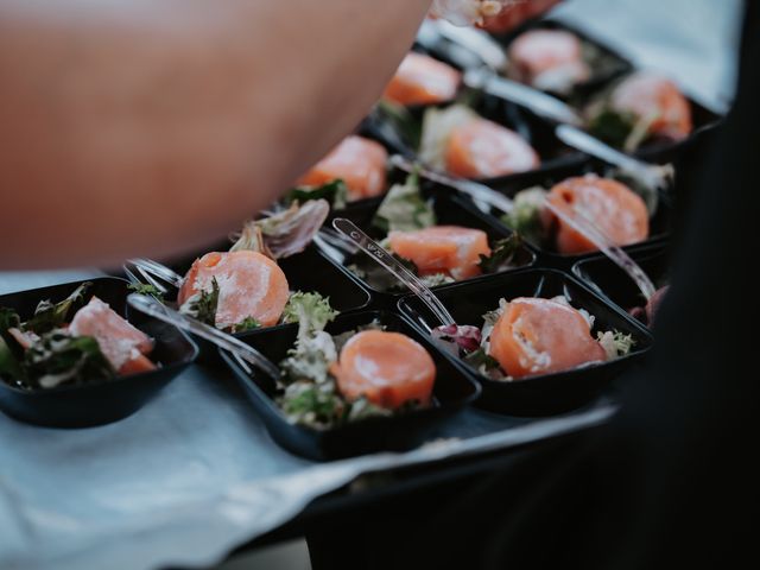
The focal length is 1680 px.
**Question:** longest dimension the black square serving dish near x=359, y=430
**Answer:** about 8.7 cm

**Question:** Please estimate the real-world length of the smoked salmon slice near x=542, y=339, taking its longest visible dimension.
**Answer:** about 4.6 cm

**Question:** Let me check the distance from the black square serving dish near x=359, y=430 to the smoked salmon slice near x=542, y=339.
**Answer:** about 10.7 cm

